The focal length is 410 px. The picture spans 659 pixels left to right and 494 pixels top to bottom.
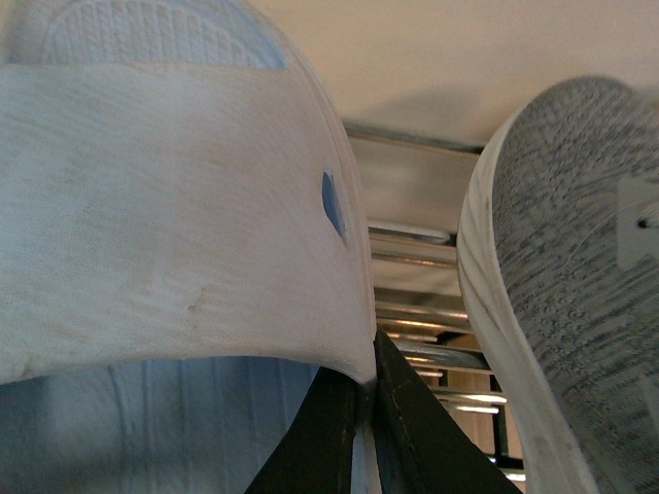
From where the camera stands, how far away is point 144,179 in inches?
2.54

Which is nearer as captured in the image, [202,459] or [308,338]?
[308,338]

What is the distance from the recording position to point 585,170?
0.16 meters

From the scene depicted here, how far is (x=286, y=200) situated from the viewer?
0.07m

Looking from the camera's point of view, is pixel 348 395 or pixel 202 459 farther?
pixel 202 459

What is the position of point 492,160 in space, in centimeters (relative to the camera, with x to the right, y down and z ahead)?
(6.6, -3.7, 16.5)

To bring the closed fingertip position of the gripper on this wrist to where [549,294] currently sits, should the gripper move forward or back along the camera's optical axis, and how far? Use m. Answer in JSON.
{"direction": "forward", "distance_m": 0.042}

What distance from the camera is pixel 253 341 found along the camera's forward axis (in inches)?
2.45

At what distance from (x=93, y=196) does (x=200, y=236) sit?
18 mm

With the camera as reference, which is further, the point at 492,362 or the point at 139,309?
the point at 492,362

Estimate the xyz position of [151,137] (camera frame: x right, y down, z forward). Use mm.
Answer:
(-29, -19, 67)

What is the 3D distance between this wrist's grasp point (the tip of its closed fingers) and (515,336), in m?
0.07

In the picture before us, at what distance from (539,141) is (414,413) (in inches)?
5.49

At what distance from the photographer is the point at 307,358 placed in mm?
70

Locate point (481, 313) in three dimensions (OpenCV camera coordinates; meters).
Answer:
(0.058, 0.024, 0.158)

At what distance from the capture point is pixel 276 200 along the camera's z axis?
73mm

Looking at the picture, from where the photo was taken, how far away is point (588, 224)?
145 millimetres

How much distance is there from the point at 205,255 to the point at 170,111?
0.03 metres

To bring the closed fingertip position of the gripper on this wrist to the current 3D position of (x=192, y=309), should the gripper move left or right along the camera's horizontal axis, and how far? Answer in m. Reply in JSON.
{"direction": "left", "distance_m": 0.028}

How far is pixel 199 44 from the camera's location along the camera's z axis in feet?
0.33

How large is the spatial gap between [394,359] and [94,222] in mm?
58

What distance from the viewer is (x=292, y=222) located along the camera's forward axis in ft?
0.24

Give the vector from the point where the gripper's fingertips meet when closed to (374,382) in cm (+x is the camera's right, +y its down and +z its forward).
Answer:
(0.0, 0.2, -2.4)

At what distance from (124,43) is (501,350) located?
153 mm

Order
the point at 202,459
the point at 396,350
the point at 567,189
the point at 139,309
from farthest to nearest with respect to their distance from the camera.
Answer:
the point at 567,189
the point at 202,459
the point at 396,350
the point at 139,309

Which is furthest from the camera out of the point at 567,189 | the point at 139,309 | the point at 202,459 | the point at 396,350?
the point at 567,189

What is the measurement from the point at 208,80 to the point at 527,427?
14.6cm
